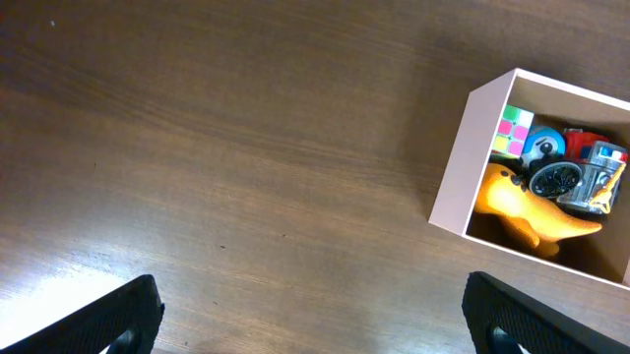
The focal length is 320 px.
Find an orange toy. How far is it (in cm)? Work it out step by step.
Location: (536, 222)
Opposite edges: (519, 239), (544, 197)
Apparent size = sqrt((544 - 519)^2 + (239 - 197)^2) = 49 px
True size ≈ 5.6 cm
Depth = focal length * true size / apparent size = 320 * 5.6 / 49 = 36.6 cm
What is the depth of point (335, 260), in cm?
43.5
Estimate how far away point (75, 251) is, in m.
0.436
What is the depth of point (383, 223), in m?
0.434
